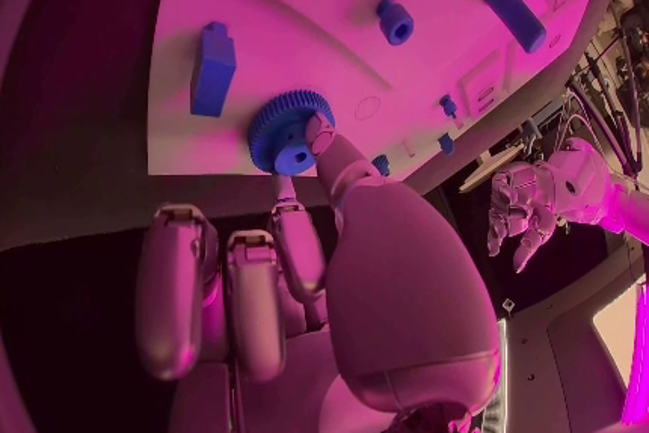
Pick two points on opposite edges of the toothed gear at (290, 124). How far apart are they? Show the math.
Physical size ≈ 5.0 cm
Endpoints: (266, 171), (309, 91)
Apparent size = sqrt((309 - 266)^2 + (171 - 91)^2) = 91 px
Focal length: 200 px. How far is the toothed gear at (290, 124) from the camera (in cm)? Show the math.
Distance = focal length * physical size / apparent size = 200 * 5.0 / 91 = 11.0 cm
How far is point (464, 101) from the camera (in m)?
0.20
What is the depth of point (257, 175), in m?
0.17
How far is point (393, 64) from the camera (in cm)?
10.3
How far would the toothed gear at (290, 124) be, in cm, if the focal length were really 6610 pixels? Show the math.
Distance = focal length * physical size / apparent size = 6610 * 5.0 / 91 = 363.2 cm
